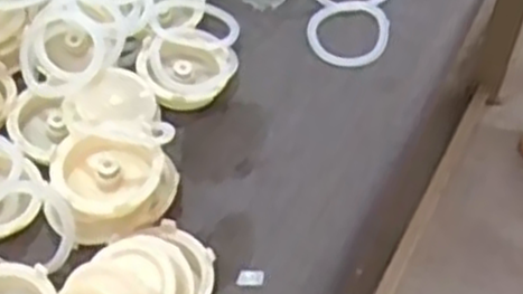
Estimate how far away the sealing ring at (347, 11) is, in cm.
58.9
